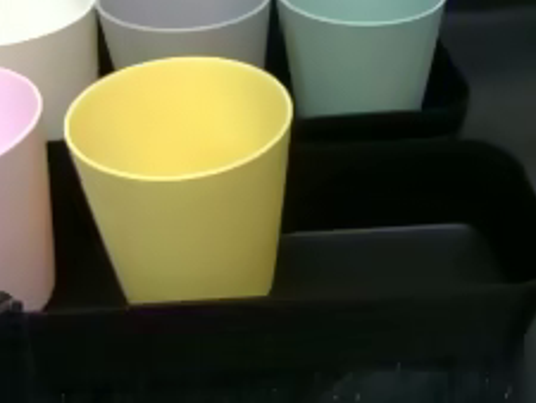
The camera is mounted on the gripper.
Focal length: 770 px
[request] If the yellow cup at (177, 127) is dragged toward the white cup at (8, 20), which side of the yellow cup at (177, 127) trails, right or left?
A: right B: left
[reply] A
[request] If a horizontal line sweeps up the photo from its bottom edge, which would it touch first, the white cup at (8, 20) or the yellow cup at (177, 127)?
A: the yellow cup B: the white cup
[reply] A
[request] Looking at the front of a transparency of this image, is the yellow cup at (177, 127) on the right or left of the white cup at (8, 20)?
A: right B: left
[reply] A
[request] To centre the tray at (415, 258) by extending the frame, which side should I extend, right or left?
A: left B: right
[reply] B
